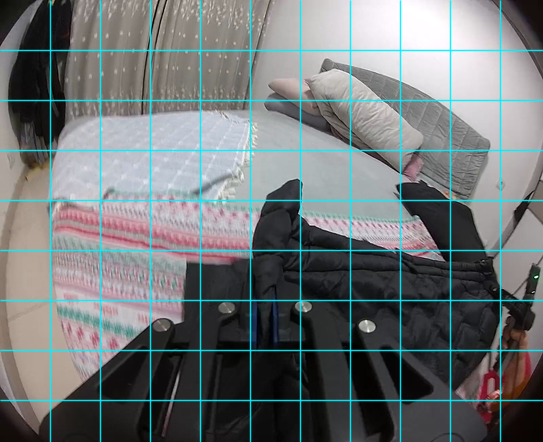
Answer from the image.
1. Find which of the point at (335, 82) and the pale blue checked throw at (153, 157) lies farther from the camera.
point at (335, 82)
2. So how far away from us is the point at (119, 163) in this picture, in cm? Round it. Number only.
49
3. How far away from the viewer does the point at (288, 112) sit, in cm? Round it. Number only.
144
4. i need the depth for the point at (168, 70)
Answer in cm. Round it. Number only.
135
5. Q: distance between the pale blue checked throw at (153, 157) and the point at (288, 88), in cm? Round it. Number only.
125
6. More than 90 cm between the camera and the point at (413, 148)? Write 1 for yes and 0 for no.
1
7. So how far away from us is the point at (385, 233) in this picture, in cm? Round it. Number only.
53
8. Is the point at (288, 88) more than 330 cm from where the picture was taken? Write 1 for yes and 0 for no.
0
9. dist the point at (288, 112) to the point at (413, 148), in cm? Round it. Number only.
97
